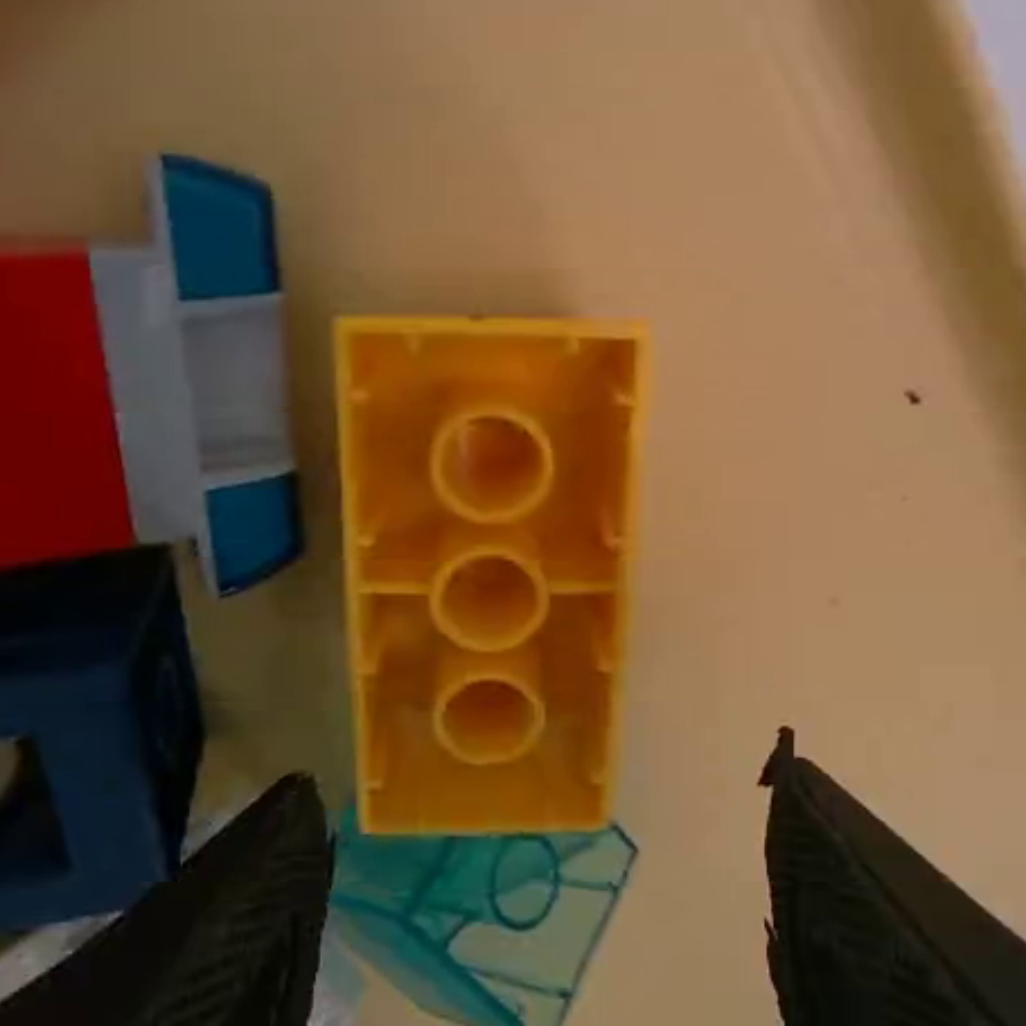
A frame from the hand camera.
Give me the range from the camera to the yellow plastic brick. Answer: Close to 101 mm.
the yellow plastic brick broader than 77 mm Answer: Nope
